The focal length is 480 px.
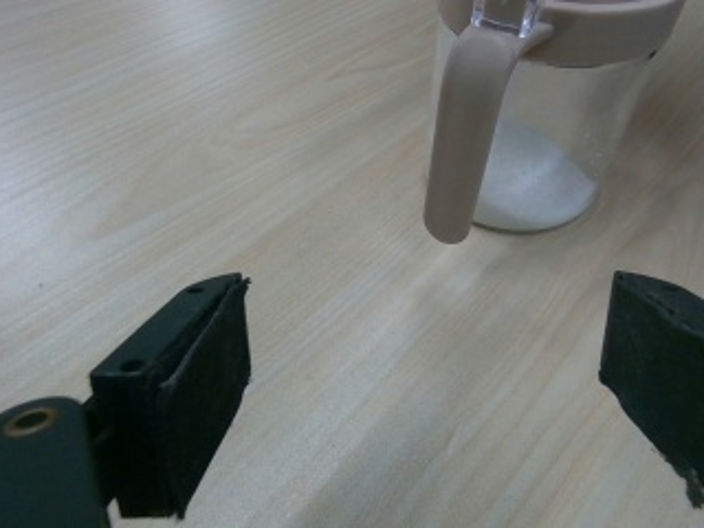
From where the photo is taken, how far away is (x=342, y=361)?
0.539 feet

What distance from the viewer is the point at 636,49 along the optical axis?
0.444ft

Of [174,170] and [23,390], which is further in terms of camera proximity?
[174,170]

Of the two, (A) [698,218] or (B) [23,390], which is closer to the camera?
(B) [23,390]

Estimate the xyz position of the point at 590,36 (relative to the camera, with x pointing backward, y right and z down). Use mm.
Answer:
(-130, 68, -65)

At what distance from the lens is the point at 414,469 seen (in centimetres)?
14.0

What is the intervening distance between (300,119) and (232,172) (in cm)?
5.2

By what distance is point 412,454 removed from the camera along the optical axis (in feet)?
0.469

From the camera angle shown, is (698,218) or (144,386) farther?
(698,218)

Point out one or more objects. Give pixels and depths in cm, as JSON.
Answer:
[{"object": "jar", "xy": [544, 122], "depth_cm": 15.8}]

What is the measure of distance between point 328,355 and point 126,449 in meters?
0.102

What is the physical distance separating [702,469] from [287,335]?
0.424ft

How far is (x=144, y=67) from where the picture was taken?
0.298 m

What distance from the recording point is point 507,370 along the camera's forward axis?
159mm

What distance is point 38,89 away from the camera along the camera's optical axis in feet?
0.928

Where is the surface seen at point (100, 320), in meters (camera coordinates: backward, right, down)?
(-0.179, -0.090, 0.020)

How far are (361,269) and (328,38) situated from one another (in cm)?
20.0

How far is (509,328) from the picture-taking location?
0.557 feet
